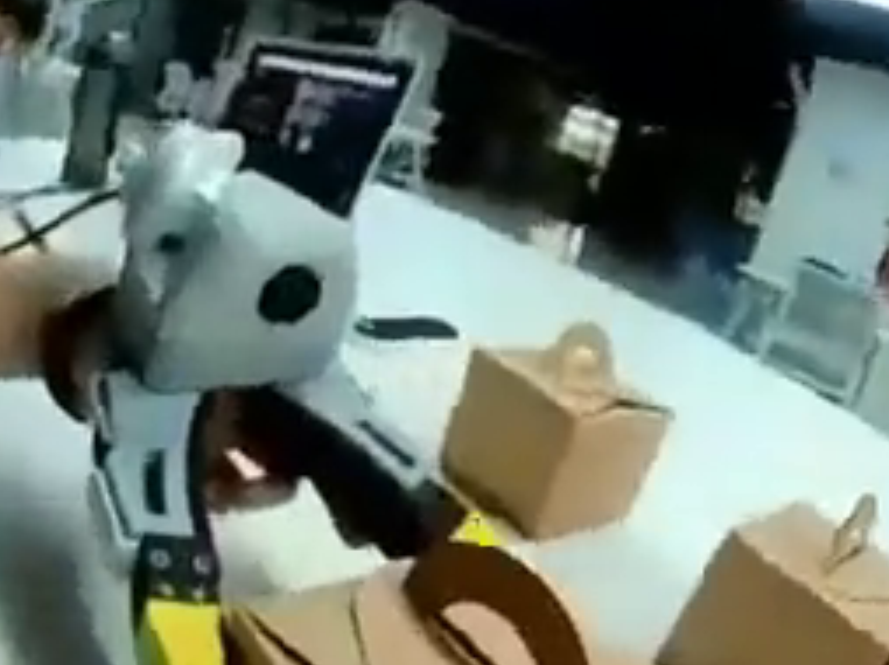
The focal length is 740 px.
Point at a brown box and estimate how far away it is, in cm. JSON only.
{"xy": [551, 442], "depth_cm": 40.6}
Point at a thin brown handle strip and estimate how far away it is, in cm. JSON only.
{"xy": [460, 572], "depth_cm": 18.8}
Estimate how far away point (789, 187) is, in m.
4.640
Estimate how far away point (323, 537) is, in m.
0.366
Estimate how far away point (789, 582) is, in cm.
28.7
